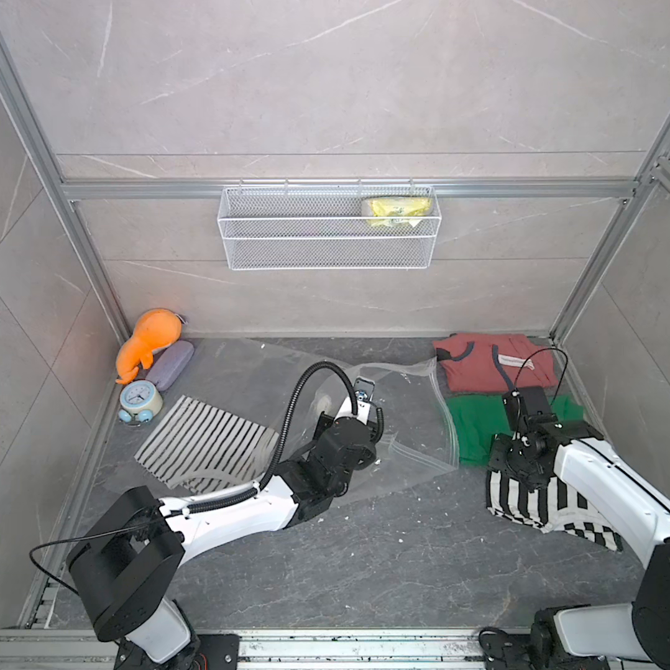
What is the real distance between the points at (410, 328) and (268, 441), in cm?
52.5
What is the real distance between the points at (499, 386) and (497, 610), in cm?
50.9
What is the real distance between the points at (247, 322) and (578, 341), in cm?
90.0
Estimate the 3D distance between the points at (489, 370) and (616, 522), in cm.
65.1
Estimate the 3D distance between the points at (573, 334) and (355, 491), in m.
0.828
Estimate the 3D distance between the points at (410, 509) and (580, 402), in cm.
57.0
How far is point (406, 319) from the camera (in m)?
1.250
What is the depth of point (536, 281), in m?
1.138
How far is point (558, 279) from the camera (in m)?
1.140
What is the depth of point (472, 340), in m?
1.192
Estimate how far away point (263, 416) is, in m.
1.067
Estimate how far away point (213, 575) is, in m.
0.838
